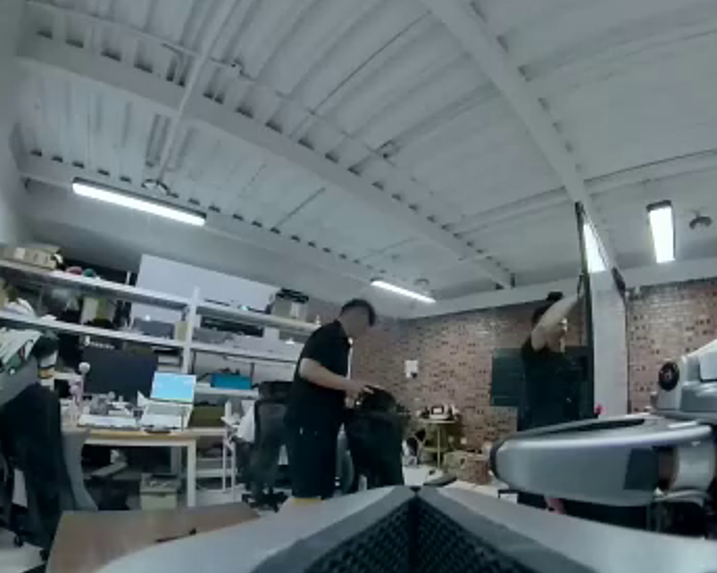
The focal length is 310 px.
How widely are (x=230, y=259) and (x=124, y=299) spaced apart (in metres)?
1.339

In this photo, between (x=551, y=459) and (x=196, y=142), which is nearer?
(x=551, y=459)

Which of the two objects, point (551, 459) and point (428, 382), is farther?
point (428, 382)

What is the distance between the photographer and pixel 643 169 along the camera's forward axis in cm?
185.2

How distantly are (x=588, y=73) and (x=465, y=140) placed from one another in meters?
0.944

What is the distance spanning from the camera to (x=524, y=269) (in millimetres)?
4178

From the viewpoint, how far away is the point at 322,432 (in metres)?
1.649

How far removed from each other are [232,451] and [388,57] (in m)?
3.242

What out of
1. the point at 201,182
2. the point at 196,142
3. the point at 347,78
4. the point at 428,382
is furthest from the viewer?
the point at 428,382

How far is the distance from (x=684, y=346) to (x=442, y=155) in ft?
11.021

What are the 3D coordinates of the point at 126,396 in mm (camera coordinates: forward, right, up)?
(2191, -1891, -799)

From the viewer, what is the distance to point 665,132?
1.473 m

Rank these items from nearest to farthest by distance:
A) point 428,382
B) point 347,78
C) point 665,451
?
point 665,451
point 347,78
point 428,382

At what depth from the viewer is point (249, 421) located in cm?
237.9

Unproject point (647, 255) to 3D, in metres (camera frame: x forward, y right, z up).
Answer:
(2.977, 3.525, 0.543)

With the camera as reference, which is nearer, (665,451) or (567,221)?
(665,451)

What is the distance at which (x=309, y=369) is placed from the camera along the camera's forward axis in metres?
1.724

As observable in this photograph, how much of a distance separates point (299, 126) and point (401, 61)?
89.3 cm

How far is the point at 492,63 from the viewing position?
4.401 feet

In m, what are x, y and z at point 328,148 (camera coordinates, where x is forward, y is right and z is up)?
(2.459, -0.251, 1.080)

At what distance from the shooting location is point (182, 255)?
3584 millimetres

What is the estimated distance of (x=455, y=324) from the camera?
507.0cm

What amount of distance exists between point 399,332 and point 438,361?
45.62 inches
